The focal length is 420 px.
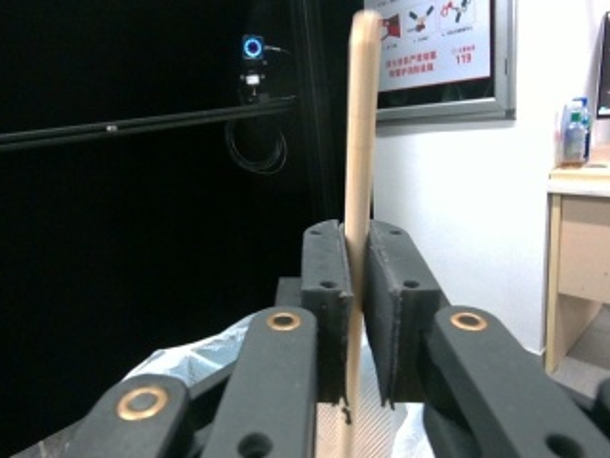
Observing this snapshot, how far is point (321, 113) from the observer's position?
4.790 feet

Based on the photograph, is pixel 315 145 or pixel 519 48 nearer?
pixel 519 48

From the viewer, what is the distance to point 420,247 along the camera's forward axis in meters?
1.726

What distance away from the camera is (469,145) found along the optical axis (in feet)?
4.693

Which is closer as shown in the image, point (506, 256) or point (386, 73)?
point (506, 256)

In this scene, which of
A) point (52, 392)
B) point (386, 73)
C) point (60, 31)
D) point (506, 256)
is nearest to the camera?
point (60, 31)

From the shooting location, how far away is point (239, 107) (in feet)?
4.562

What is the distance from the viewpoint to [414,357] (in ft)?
0.265

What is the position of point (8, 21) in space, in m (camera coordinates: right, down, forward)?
(-0.702, -0.491, 0.996)

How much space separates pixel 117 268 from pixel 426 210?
1.136m

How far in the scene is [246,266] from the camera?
61.45 inches

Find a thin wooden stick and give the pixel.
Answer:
(359, 134)

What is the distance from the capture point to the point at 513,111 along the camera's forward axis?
1284 millimetres

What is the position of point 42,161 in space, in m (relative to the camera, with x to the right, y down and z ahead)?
(-0.678, -0.176, 1.087)

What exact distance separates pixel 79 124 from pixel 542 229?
142.2 cm

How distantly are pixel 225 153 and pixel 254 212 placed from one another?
243 millimetres

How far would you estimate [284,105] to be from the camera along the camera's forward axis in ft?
4.897

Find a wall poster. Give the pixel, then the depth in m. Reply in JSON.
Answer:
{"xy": [433, 37], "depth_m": 1.390}

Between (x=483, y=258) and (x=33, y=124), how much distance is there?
1476 millimetres
